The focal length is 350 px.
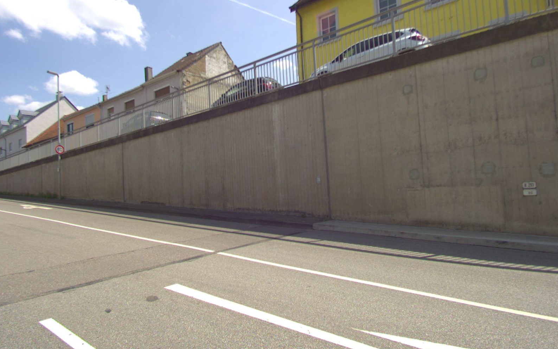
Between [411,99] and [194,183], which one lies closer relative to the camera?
[411,99]

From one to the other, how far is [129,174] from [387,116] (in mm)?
13201

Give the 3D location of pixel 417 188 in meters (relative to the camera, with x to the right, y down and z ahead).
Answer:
(3.49, 0.35, 9.19)

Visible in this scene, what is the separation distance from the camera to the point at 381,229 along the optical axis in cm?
862

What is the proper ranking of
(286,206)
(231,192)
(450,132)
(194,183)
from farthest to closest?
(194,183) > (231,192) > (286,206) > (450,132)

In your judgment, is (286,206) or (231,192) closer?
(286,206)

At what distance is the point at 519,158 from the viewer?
8037mm

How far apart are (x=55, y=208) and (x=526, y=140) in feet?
62.3

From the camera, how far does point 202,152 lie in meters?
14.0

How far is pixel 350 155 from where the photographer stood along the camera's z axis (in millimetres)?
10229

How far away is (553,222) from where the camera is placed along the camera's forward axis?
7704 mm

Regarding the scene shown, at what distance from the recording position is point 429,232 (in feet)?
26.3

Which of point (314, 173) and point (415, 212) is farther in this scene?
point (314, 173)

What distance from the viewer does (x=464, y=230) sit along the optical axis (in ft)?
27.7

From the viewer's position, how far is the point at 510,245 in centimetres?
714

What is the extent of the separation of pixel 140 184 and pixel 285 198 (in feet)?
28.8

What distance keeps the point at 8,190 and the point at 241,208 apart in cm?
2884

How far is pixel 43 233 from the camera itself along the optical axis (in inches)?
359

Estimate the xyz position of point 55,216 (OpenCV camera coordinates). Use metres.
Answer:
(-8.99, 1.64, 13.43)

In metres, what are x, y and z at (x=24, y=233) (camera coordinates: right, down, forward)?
(-7.04, 1.59, 9.16)

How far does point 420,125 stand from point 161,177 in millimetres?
11115

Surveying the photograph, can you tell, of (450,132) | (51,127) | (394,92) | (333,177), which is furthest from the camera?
(51,127)

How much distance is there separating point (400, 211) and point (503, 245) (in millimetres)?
2563
